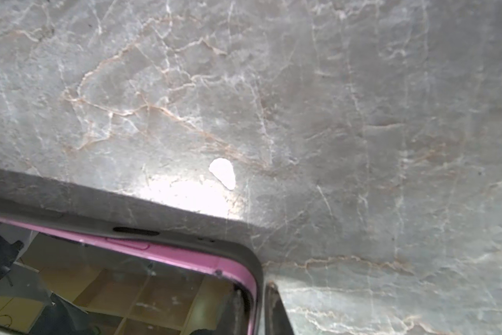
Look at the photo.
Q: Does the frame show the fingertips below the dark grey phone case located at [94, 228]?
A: Yes.
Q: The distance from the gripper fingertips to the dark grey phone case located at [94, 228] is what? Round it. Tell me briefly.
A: Something like 7 cm.
